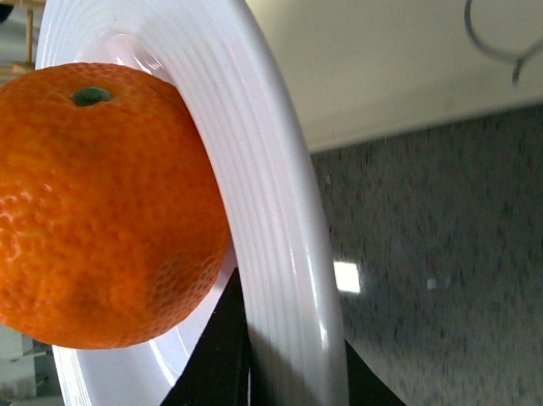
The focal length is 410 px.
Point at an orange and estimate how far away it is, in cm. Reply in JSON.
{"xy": [80, 207], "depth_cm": 7.9}
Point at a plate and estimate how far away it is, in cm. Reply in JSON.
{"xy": [272, 200], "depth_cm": 6.2}
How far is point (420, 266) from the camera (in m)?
0.197
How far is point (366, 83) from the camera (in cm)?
21.3
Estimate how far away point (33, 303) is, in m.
0.085
